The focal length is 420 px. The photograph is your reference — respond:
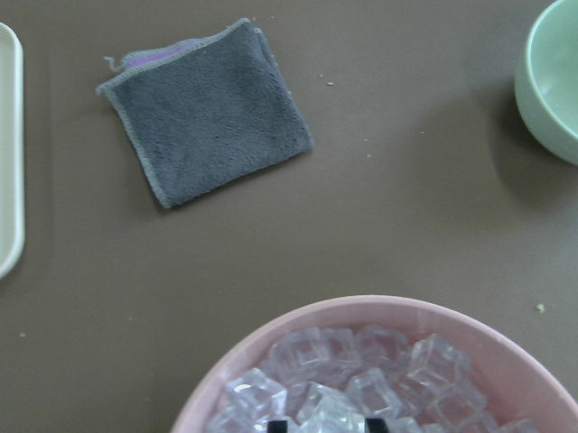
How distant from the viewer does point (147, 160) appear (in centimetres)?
30.7

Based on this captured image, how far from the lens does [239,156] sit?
0.305 metres

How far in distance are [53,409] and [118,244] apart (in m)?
0.115

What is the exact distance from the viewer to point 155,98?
0.324 m

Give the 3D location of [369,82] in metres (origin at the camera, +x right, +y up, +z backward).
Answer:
(0.064, 0.107, -0.337)

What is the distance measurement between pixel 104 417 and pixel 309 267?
6.57 inches

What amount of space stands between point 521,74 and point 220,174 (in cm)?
21.8

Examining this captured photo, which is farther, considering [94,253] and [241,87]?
[241,87]

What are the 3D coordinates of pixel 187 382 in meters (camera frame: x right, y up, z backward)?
(-0.068, -0.111, -0.277)

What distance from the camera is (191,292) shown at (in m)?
0.293

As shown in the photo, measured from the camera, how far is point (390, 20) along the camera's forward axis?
353 mm

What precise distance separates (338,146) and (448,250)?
0.111 m

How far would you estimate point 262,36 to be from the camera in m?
0.342

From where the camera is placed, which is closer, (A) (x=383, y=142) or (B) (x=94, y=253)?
(B) (x=94, y=253)

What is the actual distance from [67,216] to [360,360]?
0.764 feet

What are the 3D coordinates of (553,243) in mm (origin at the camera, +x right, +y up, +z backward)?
(189, -20, -299)

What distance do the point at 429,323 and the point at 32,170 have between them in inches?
11.87

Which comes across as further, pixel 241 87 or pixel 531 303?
pixel 241 87

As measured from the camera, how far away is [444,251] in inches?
11.75

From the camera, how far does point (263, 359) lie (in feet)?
0.688

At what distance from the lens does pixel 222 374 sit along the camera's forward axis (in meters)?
0.192
